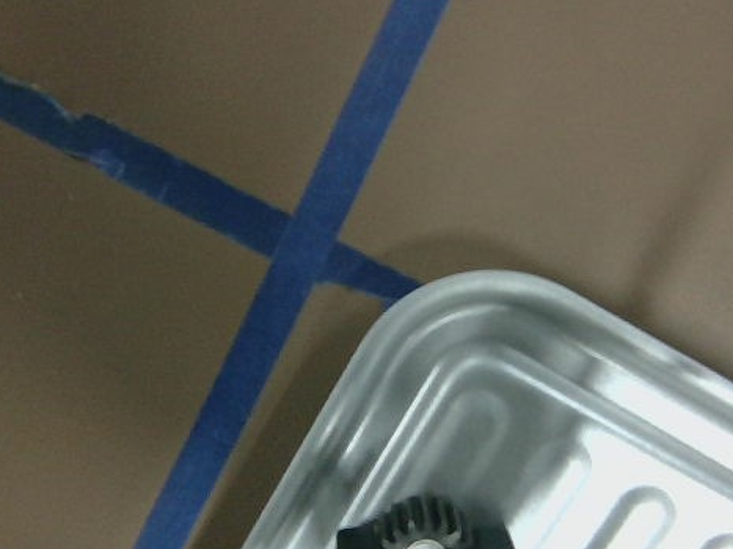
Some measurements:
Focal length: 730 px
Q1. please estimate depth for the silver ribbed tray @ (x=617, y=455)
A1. I'd say 5.8 in.

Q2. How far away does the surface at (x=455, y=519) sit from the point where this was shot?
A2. 5.5 in, roughly.

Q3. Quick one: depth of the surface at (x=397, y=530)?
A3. The depth is 5.5 in.

